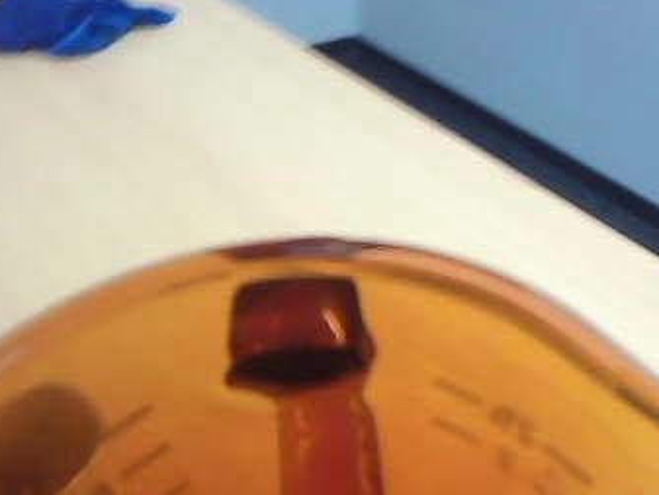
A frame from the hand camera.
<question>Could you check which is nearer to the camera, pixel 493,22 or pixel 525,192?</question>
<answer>Pixel 525,192.</answer>
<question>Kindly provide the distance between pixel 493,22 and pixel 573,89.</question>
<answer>0.28 meters.</answer>
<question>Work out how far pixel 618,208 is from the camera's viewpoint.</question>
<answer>1.98 meters.</answer>
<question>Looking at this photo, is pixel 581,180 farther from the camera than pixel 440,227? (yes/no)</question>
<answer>Yes.</answer>
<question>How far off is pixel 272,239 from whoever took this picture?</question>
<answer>0.57 meters.</answer>
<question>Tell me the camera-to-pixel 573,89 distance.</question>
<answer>1.97 meters.</answer>
